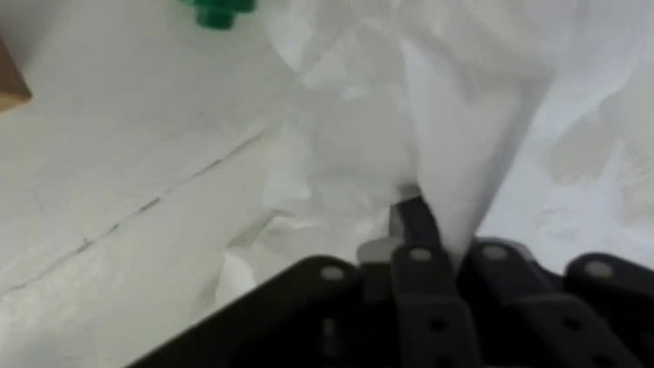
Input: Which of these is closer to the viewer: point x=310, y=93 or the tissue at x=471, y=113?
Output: The nearer to the camera, of point x=310, y=93 and the tissue at x=471, y=113, is the tissue at x=471, y=113.
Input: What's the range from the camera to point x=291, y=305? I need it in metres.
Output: The z-distance from the camera to point x=291, y=305 is 0.111 m.
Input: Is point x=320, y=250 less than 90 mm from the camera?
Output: no
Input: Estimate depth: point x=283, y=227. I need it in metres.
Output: The distance between the lens and point x=283, y=227 is 0.186 m.
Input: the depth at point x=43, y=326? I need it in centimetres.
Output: Point x=43, y=326 sits 18.6 cm from the camera.
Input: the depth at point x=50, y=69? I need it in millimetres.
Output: The camera is separated from point x=50, y=69 by 153 mm.
